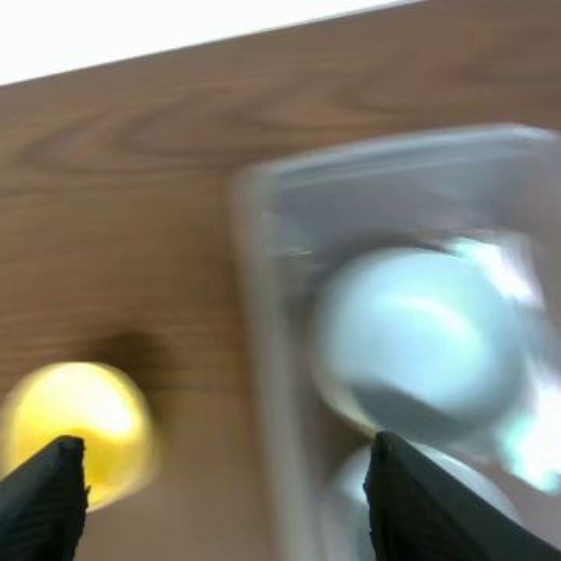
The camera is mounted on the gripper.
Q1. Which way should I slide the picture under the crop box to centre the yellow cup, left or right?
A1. right

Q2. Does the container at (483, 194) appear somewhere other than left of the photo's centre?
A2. yes

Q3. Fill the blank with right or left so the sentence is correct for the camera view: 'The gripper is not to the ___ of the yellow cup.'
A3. left

